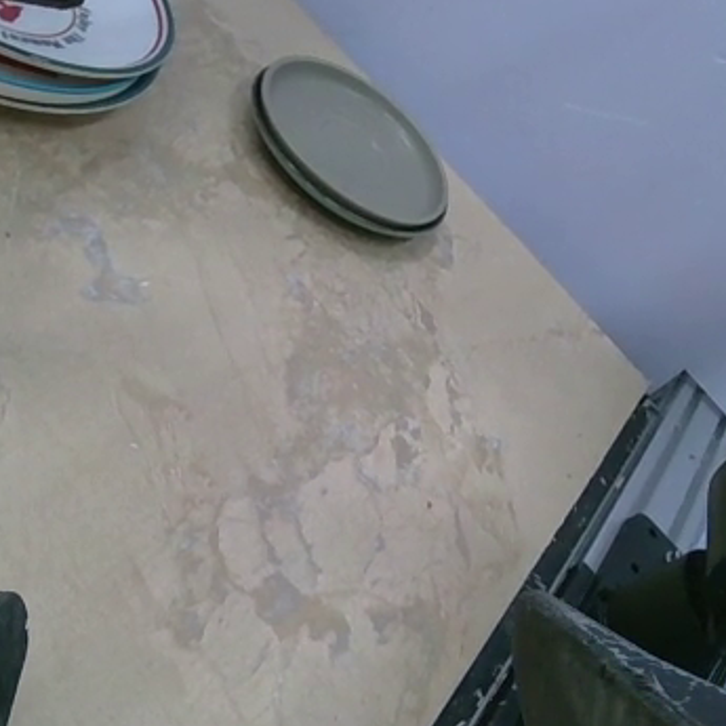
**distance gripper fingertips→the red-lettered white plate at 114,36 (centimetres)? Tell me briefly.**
The red-lettered white plate at 114,36 is located 41 cm from the end effector's fingertips.

